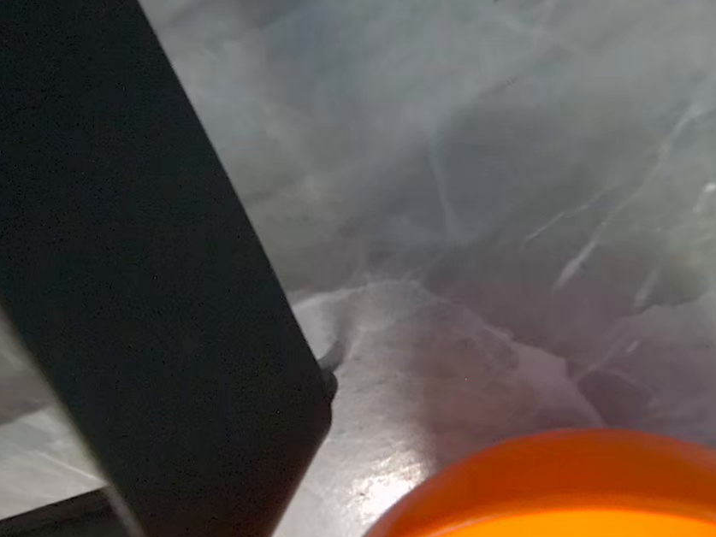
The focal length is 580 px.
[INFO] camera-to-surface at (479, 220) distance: 122 millimeters.
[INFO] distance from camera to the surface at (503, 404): 134 millimeters.
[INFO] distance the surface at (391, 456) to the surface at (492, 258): 58 millimeters.
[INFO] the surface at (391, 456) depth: 147 millimeters.
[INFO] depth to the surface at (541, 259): 120 millimeters.
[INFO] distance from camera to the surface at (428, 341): 134 millimeters.
